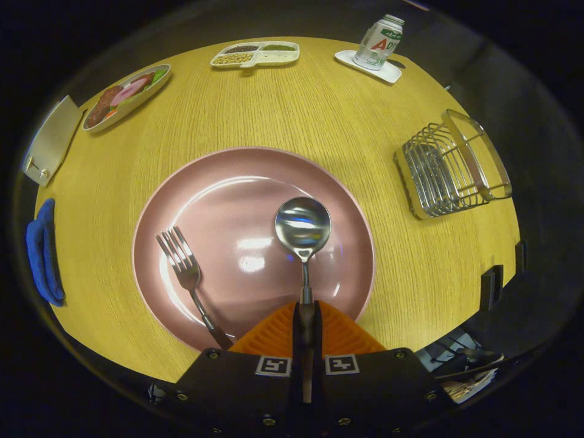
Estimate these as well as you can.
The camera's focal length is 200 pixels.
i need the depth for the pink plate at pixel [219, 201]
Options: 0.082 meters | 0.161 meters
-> 0.161 meters
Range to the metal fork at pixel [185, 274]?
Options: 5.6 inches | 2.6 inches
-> 5.6 inches
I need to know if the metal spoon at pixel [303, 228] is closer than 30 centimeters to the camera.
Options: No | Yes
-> Yes
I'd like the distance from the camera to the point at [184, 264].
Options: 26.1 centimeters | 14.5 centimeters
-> 14.5 centimeters
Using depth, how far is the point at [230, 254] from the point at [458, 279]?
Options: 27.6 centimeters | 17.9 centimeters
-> 27.6 centimeters
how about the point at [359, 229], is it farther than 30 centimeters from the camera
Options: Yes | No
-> No
